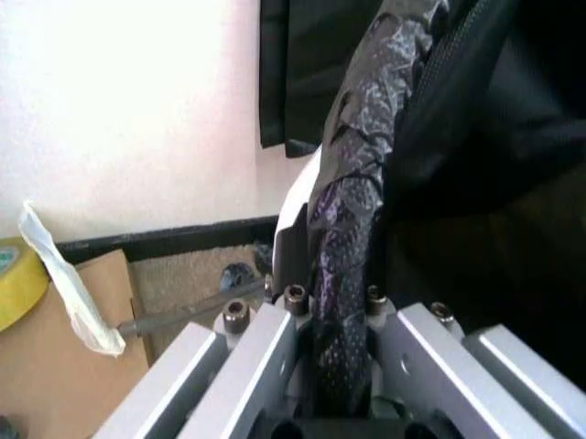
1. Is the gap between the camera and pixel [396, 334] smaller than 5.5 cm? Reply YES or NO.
NO.
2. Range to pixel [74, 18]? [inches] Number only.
10.9
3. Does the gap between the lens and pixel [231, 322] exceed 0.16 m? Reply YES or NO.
NO.
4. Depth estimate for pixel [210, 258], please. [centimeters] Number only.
53.0
